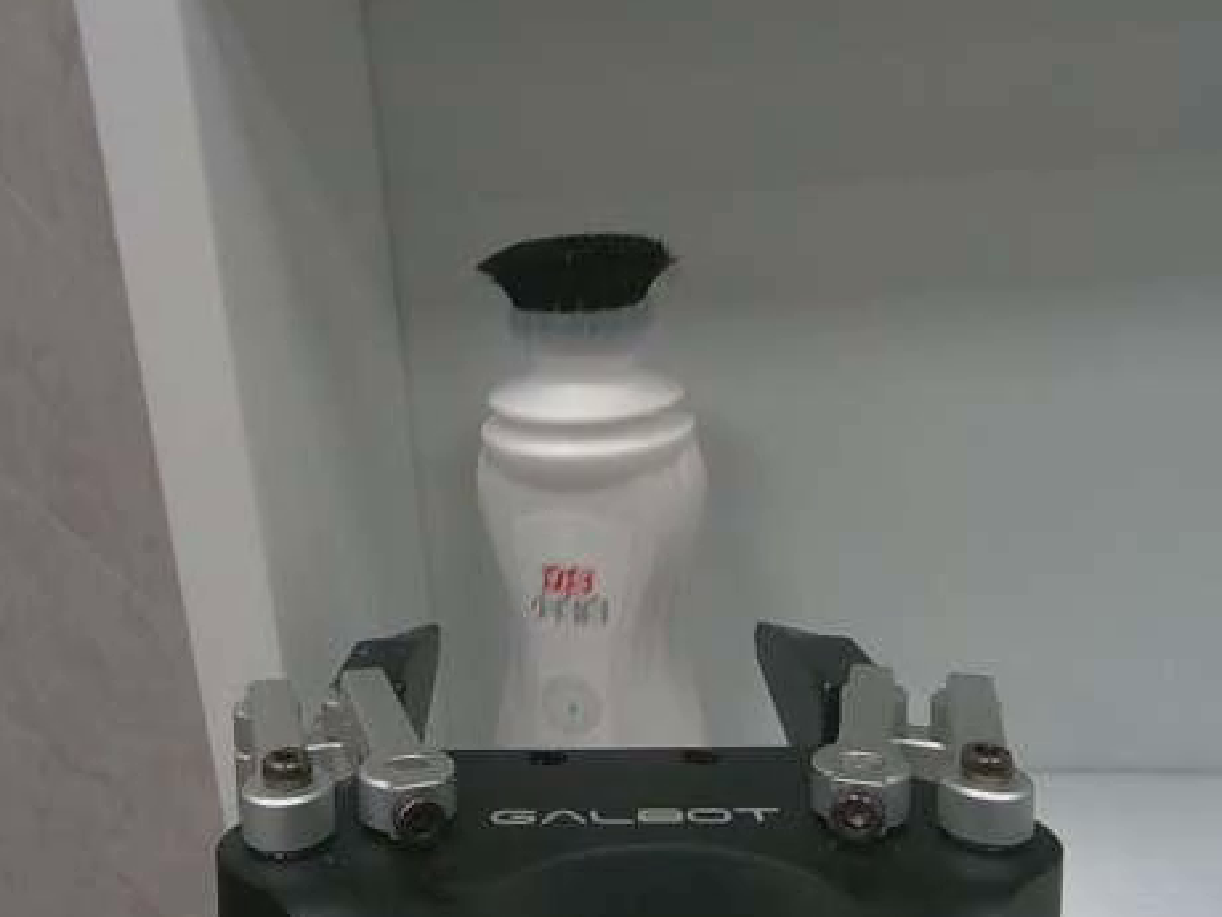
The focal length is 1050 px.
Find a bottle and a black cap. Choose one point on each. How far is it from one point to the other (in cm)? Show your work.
Bottle: pixel (591, 482), depth ≈ 18.8 cm
Black cap: pixel (556, 272), depth ≈ 18.6 cm
Difference across the image ≈ 3.8 cm
Depth difference = 18.8 - 18.6 = 0.2 cm
Total distance = √(difference across the image² + depth difference²) = √(3.8² + 0.2²) = 3.8 cm
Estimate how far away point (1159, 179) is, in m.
0.227
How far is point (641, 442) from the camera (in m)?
0.190
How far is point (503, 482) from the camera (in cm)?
19.4
